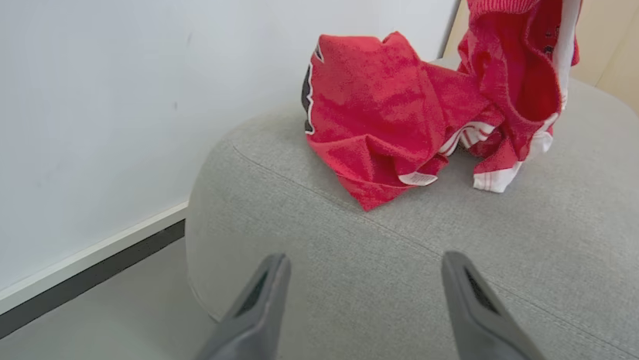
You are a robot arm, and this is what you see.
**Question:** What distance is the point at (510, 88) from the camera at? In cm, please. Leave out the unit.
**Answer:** 30.8

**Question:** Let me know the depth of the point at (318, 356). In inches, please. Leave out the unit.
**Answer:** 14.7

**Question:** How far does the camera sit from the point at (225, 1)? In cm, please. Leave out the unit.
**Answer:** 64.3

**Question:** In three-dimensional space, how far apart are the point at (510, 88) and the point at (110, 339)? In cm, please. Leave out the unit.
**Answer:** 60.2

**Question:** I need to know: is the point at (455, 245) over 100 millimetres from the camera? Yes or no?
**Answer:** yes

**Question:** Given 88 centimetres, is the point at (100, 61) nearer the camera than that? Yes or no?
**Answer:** yes

